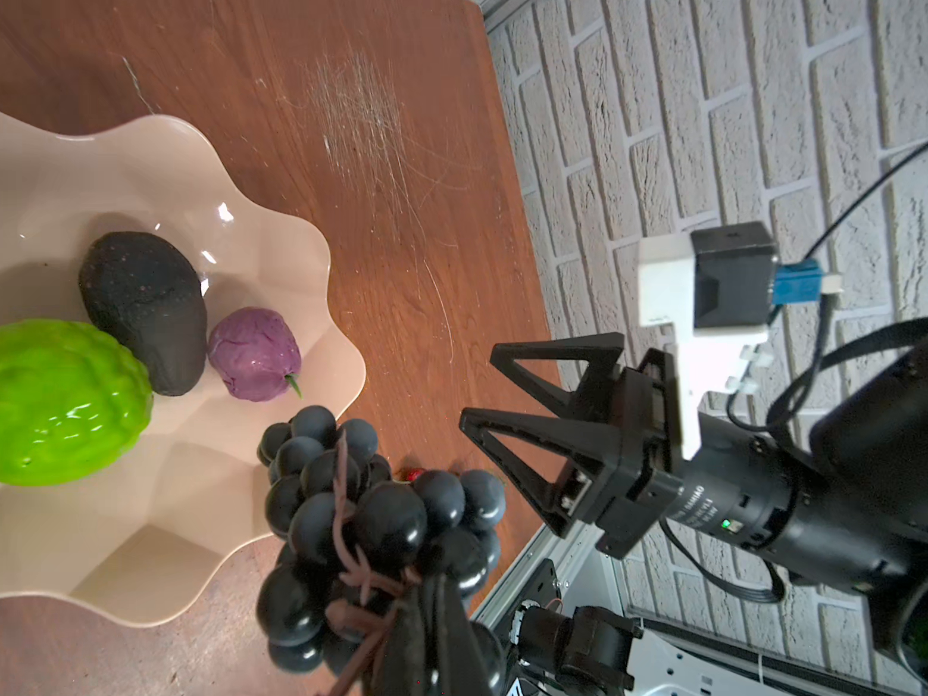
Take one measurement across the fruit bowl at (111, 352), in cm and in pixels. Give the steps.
True size ≈ 24.6 cm
Opposite edges: (93, 610), (128, 123)
Size in pixels = √((128 - 93)² + (610 - 123)²) = 488 px
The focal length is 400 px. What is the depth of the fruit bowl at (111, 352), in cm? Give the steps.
Depth = focal length · true size / size in pixels = 400 · 24.6 / 488 = 20.2 cm
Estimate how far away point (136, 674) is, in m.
0.253
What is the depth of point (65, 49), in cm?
24.8
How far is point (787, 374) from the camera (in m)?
0.538
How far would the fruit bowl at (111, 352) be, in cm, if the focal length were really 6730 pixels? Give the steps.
Depth = focal length · true size / size in pixels = 6730 · 24.6 / 488 = 339.3 cm
